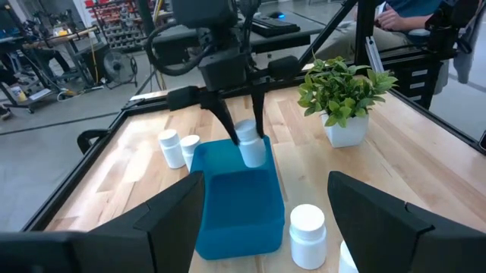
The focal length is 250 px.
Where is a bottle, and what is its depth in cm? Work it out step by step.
Position in the image: (307, 230)
Endpoints: (291, 237), (326, 236)
Span in the image = sqrt((326 - 291)^2 + (237 - 236)^2) = 35 px
Actual span: about 3.6 cm
Distance from the camera = focal length * actual span / span in the image = 250 * 3.6 / 35 = 25.7 cm
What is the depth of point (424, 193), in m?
0.312
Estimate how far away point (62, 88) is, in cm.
336.1
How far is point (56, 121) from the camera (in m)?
2.680
